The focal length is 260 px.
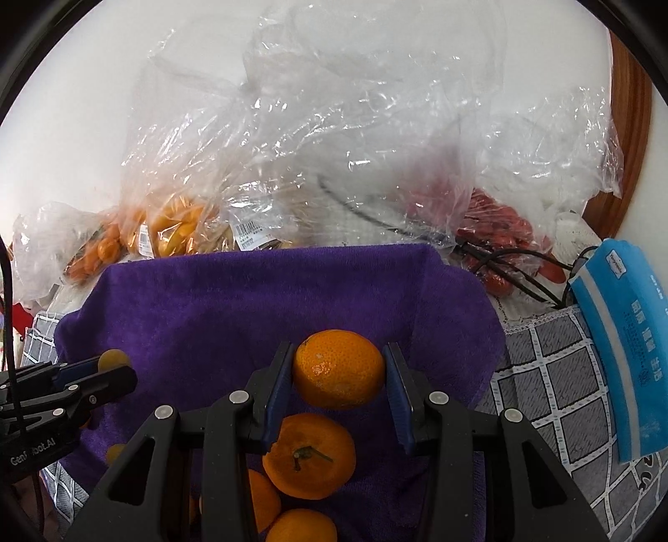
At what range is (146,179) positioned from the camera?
21.6cm

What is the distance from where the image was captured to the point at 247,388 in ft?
0.27

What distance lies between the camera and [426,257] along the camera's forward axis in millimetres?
156

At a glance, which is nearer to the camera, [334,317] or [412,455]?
[412,455]

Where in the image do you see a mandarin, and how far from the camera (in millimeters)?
(338, 369), 97 millimeters

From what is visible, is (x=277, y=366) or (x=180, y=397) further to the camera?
(x=180, y=397)

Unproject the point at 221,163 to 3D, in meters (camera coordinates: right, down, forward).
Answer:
(-0.113, -0.116, 0.210)

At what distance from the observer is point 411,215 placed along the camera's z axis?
0.17 meters

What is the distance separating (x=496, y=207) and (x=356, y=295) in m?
0.15

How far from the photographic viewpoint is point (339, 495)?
0.322 ft

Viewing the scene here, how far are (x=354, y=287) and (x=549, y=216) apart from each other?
22.0 centimetres

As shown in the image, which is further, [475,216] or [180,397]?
[475,216]

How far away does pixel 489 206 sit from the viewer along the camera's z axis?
0.20 meters

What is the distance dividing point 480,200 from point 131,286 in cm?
34.2

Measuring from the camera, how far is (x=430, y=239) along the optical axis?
0.560 feet

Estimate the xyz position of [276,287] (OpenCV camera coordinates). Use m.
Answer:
(-0.045, 0.002, 0.183)

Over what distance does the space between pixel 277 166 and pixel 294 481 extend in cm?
18.3

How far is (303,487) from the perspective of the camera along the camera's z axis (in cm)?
7.9
